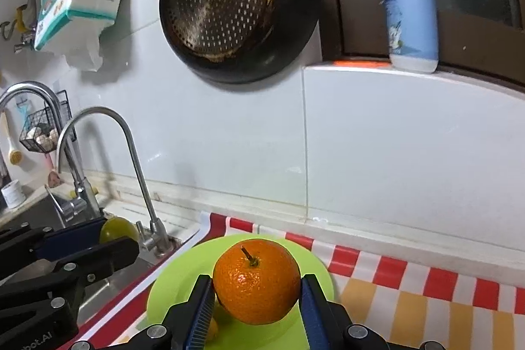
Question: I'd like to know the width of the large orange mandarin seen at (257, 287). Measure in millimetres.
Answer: 38 mm

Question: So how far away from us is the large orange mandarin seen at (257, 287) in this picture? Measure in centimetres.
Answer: 10.5 cm

